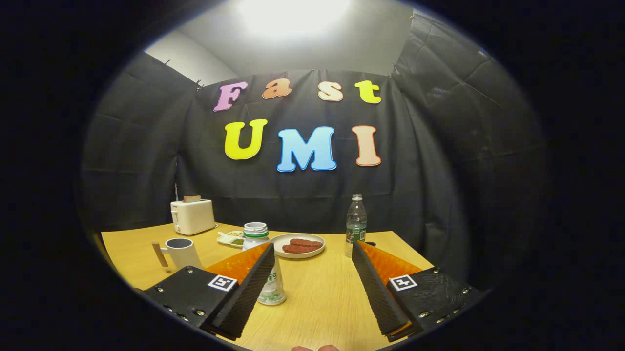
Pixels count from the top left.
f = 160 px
Operator: Depth of pixel (231, 191) from the viewer (inches)?
Robot: 33.6 inches
Operator: Say which is more distant from the camera: pixel (292, 223) or pixel (246, 283).
Robot: pixel (292, 223)
Operator: What distance is pixel (370, 220) from the camera at (inches)?
Robot: 32.7 inches
